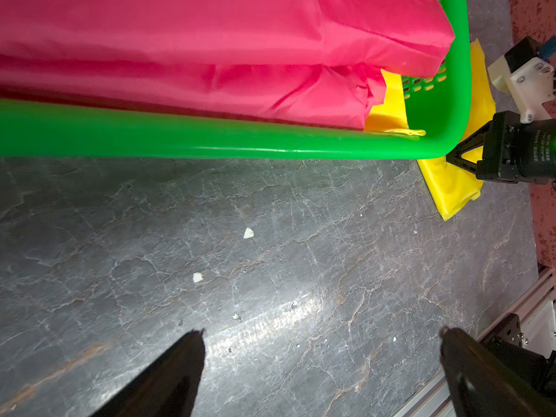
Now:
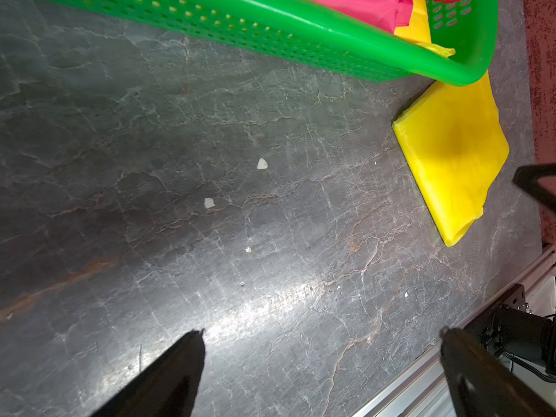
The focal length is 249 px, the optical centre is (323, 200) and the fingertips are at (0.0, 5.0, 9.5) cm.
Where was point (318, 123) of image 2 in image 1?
[303, 186]
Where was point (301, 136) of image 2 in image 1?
[286, 200]
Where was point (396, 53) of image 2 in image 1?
[365, 151]
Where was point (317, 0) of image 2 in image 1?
[288, 120]
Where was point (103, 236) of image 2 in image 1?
[99, 323]
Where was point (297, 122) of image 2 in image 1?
[282, 188]
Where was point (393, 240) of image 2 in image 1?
[380, 287]
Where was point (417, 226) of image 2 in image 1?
[405, 269]
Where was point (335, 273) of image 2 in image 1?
[321, 327]
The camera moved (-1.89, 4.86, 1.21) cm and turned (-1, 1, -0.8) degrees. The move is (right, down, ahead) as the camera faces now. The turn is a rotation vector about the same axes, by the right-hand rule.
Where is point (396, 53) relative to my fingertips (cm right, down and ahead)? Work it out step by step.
In image 1: (365, 151)
Lens distortion: small
With the camera's turn undone = (365, 151) rotated by (1, -1, 0.8) degrees = (361, 147)
Shift in y = 147 − 53 = 94 px
Pixels from centre = 147 − 200 = -53 px
Depth = (focal length × move down − pixels from centre × move ahead) / shift = (249 × 4.86 − (-53) × 1.21) / 94 = (1210.14 − (-64.13)) / 94 = 1274.27 / 94 = 13.6 cm
Right of the camera ≈ 3.9 cm
Down from the camera ≈ -7.6 cm
Offset = (right, down, depth) − fingertips = (3.9, -7.6, 13.6) − (0.0, 5.0, 9.5) = (3.9, -12.6, 4.1) cm
If I closed now, would that point be between the fingertips? no
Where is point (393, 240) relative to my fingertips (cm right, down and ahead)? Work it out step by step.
In image 1: (380, 287)
Lens distortion: small, but non-square pixels can throw off triangulation
Estimated depth ≈ 28.1 cm
Right of the camera ≈ 7.9 cm
Down from the camera ≈ 4.3 cm
Offset = (right, down, depth) − fingertips = (7.9, 4.3, 28.1) − (0.0, 5.0, 9.5) = (7.9, -0.7, 18.6) cm
If I closed now, would that point be between the fingertips? no
